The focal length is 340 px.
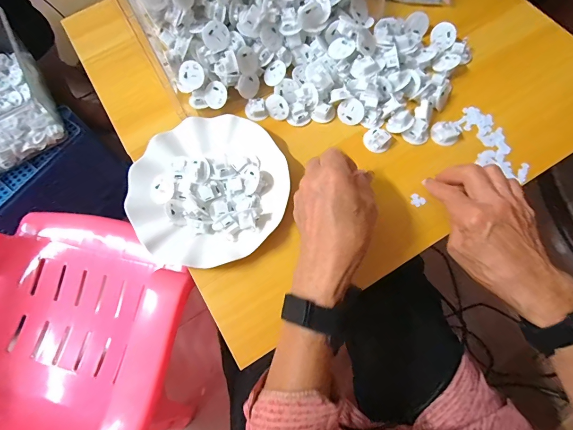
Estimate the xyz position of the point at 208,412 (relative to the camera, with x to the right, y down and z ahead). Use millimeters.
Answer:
(-198, 497, 851)

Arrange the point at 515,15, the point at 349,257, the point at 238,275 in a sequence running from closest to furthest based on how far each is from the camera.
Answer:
the point at 349,257 < the point at 238,275 < the point at 515,15

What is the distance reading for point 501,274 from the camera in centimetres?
31.0

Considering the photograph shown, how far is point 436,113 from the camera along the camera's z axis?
16.95 inches

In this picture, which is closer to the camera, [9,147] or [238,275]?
[238,275]

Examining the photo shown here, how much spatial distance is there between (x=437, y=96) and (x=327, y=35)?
0.511 feet

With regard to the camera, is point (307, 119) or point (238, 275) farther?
point (307, 119)

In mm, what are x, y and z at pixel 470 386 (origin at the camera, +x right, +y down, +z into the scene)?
(217, 202, 406)

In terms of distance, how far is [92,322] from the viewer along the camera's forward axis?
633 mm

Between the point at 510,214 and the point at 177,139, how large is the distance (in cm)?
36.7

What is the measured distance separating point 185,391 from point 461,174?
0.784m

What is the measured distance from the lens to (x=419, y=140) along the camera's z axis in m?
0.412

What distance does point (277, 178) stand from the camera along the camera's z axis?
0.391m

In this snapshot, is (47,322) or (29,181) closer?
(47,322)

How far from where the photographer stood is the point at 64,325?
611 millimetres

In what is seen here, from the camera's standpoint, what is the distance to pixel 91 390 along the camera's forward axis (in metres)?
0.567

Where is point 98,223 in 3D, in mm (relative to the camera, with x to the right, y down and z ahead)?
(-390, 17, 688)

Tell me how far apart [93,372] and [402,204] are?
58.8cm

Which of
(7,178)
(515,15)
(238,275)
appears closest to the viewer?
(238,275)

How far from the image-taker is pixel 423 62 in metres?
0.438

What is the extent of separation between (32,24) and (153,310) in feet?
2.380

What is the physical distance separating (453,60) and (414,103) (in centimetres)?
7.5

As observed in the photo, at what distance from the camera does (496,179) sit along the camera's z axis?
0.338 meters
